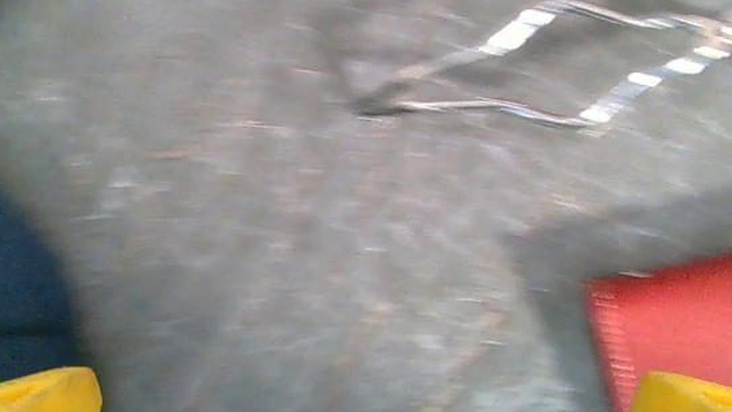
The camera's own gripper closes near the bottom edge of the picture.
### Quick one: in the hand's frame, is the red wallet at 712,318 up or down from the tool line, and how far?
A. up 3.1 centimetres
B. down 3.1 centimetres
B. down 3.1 centimetres

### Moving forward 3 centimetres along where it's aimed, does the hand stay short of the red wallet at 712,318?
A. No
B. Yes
B. Yes

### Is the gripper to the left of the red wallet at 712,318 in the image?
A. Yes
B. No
A. Yes

